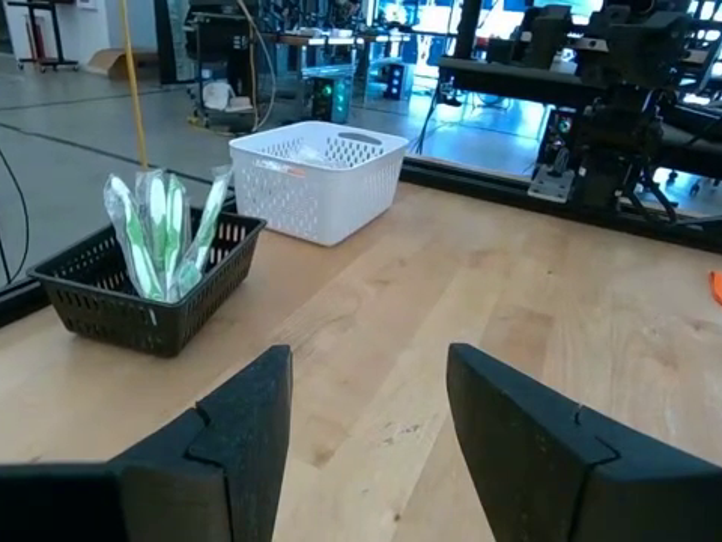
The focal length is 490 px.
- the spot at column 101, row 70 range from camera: 590 cm
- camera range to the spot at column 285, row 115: 470 cm
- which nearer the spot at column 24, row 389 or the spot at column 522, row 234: the spot at column 24, row 389
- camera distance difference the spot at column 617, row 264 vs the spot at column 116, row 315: 25 cm
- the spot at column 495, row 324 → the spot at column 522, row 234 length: 23 cm
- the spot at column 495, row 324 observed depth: 41 cm
